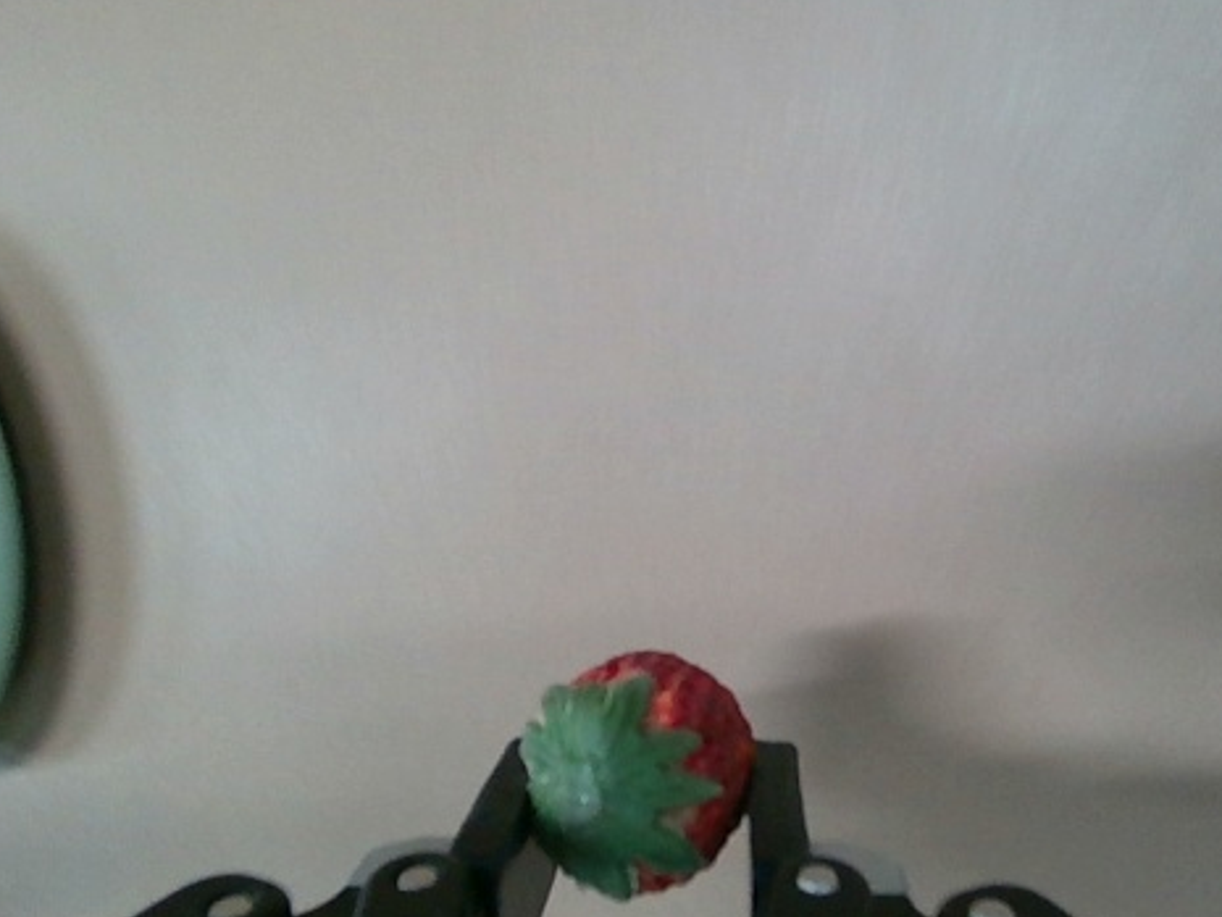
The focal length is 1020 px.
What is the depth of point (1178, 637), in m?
0.166
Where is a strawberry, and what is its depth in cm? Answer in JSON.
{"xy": [637, 750], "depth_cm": 13.6}
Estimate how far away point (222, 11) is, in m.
0.256
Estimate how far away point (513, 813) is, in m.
0.136
